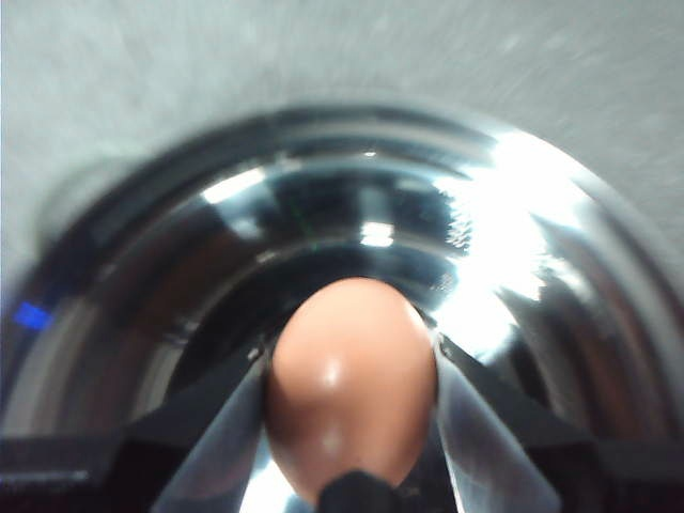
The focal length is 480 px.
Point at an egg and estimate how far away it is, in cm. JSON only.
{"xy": [353, 384], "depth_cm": 10.1}
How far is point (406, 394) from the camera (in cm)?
10.4
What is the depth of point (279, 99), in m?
0.364
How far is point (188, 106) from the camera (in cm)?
36.9
